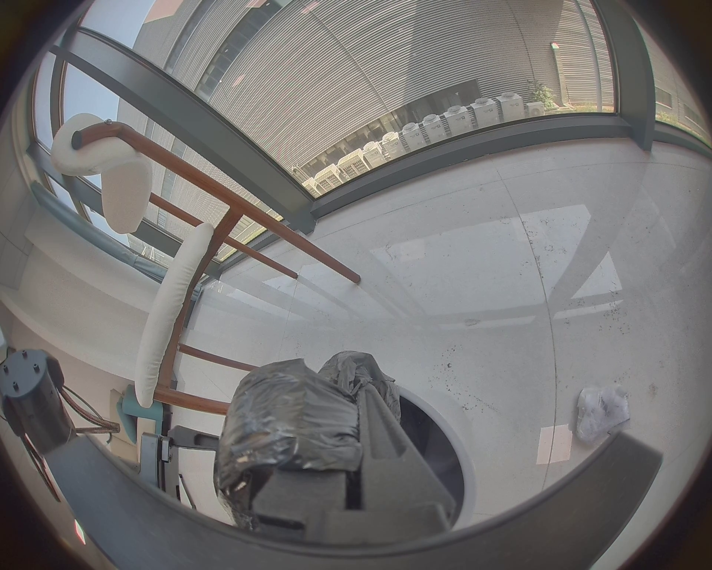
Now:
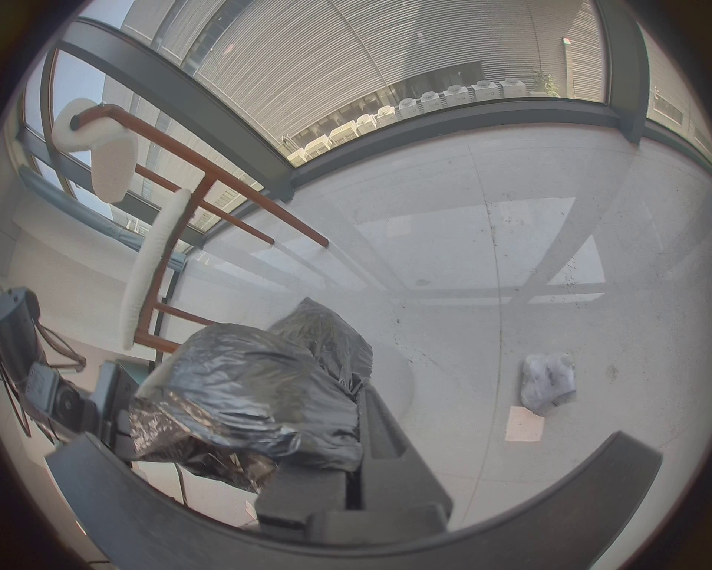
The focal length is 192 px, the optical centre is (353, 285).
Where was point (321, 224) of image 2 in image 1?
[349, 257]
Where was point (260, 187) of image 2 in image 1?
[280, 217]
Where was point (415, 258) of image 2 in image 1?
[460, 294]
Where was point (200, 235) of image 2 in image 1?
[217, 265]
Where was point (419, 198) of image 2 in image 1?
[456, 228]
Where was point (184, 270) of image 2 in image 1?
[200, 299]
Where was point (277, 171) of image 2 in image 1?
[297, 202]
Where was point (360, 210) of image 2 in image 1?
[391, 242]
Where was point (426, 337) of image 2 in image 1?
[479, 380]
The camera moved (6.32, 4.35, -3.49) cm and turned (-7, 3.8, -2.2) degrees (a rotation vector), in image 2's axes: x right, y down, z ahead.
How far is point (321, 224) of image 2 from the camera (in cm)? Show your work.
Match in image 1: (349, 257)
Lens distortion: small
Without the rotation = (349, 257) rotated by (7, -3.8, 2.2) degrees = (338, 232)
Disparity in x = 338 - 321 = 17 px
Pixels from centre = 338 - 353 = -15 px
Depth = (focal length × move right - pixels from centre × move ahead) / disparity = (192 × 6.32 - (-15) × (-3.49)) / 17 = (1213.44 - 52.35) / 17 = 1161.09 / 17 = 68.3 cm
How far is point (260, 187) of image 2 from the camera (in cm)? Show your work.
Match in image 1: (280, 217)
Lens distortion: too large to triangulate
Estimated depth ≈ 101.0 cm
